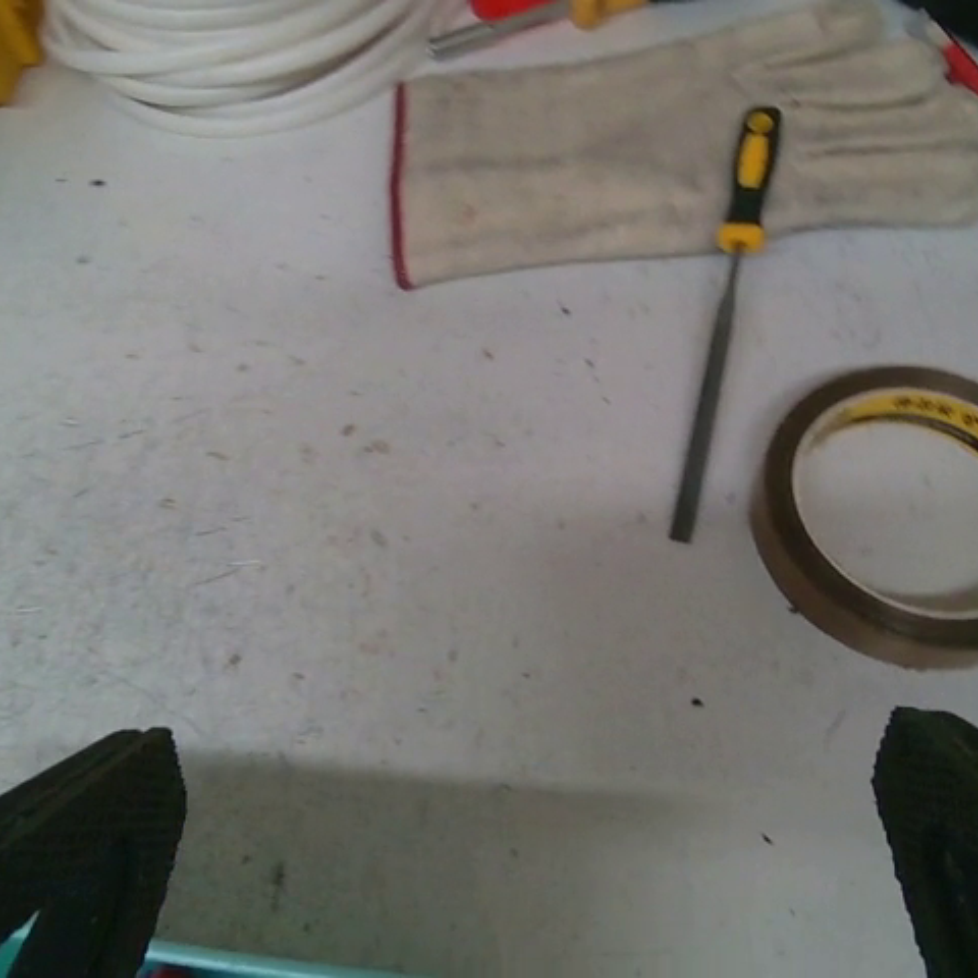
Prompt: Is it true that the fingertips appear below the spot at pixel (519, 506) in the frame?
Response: Yes.

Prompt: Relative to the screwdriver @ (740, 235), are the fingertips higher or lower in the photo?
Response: The fingertips are lower in the photo.

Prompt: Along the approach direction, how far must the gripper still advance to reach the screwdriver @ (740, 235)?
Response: 22.9cm.

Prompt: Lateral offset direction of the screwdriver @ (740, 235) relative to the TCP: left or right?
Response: For the screwdriver @ (740, 235), it's right.

